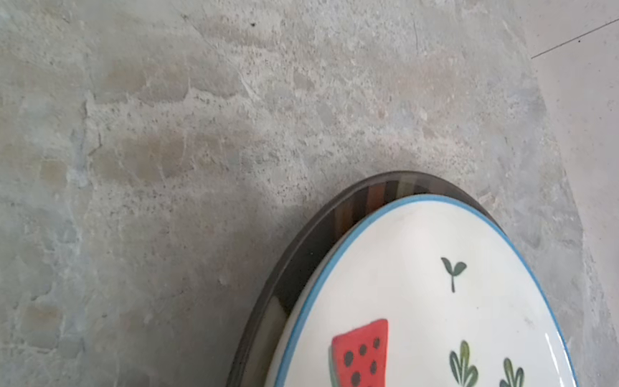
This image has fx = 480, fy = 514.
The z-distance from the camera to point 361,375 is 6.3 in.
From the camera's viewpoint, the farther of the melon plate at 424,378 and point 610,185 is point 610,185.
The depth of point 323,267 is 5.5 in.
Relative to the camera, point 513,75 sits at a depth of 14.6 in.
